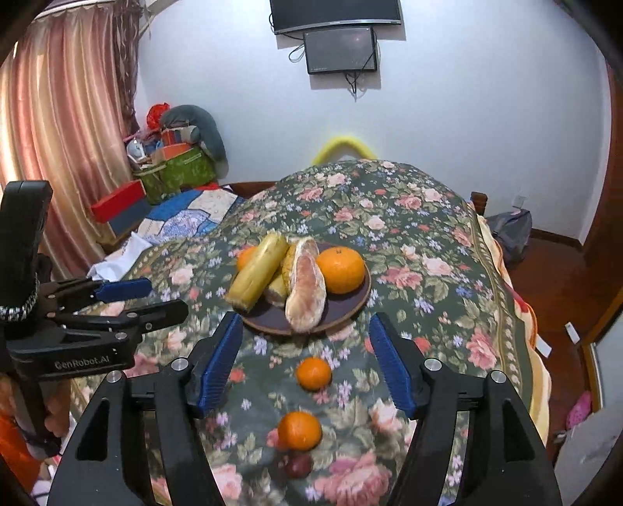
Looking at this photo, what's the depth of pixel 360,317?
About 279 millimetres.
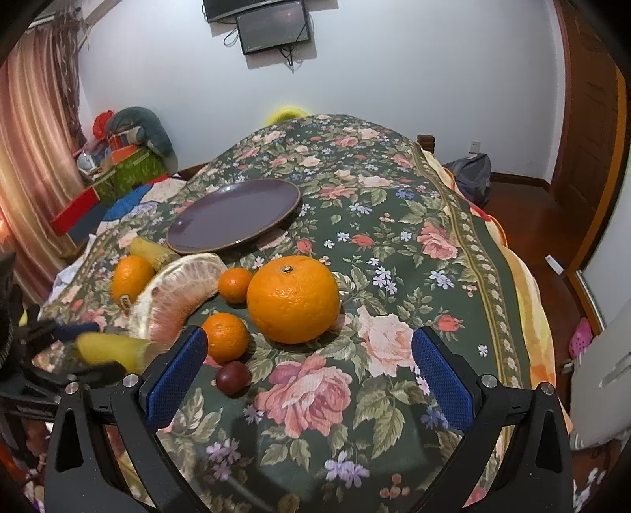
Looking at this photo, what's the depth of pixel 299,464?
About 105 millimetres.
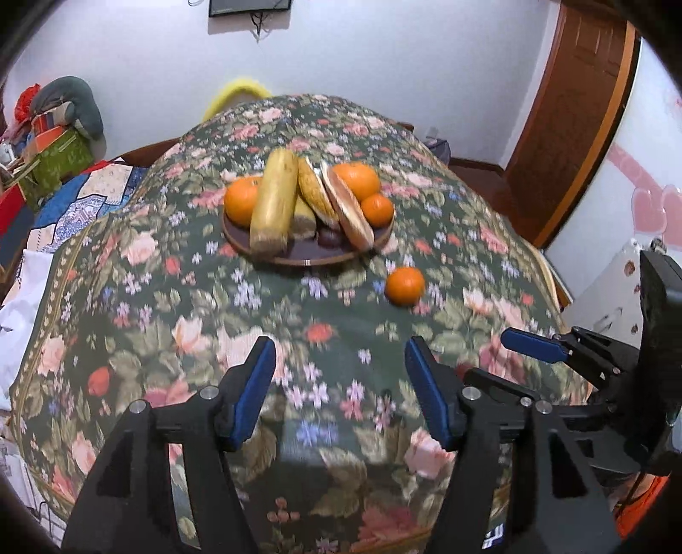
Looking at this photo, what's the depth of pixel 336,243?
About 255 millimetres.
